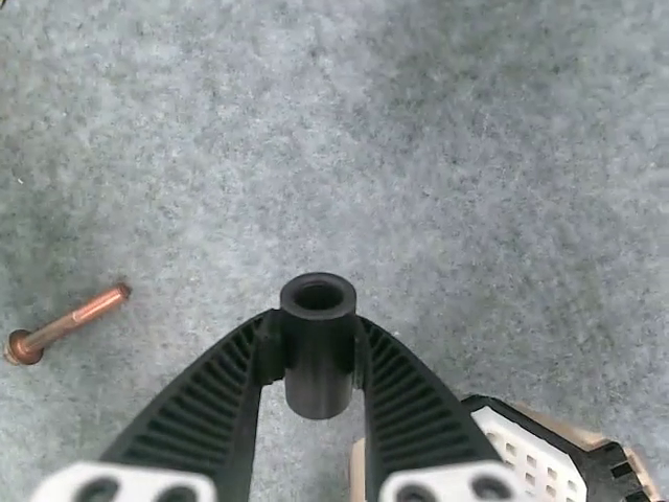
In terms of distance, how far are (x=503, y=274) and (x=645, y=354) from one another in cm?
7.6

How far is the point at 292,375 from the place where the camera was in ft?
0.410

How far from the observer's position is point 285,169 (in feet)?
0.761

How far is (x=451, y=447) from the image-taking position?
8.4 cm

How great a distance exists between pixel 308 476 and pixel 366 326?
17.0cm

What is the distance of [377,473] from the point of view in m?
0.081

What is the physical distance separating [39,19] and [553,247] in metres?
0.277

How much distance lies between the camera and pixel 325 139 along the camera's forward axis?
0.227m

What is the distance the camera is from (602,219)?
217mm

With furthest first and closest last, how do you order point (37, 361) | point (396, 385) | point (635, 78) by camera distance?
point (37, 361)
point (635, 78)
point (396, 385)

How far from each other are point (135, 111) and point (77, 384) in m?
0.155

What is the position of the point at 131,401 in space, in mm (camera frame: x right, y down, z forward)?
(-119, 84, 264)

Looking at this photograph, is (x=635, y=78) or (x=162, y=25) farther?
(x=162, y=25)

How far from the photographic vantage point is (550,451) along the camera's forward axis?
0.223 metres

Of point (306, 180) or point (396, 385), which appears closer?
point (396, 385)

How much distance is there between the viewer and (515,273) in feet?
0.742

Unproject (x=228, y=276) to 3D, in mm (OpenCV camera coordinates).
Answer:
(-60, 13, 245)
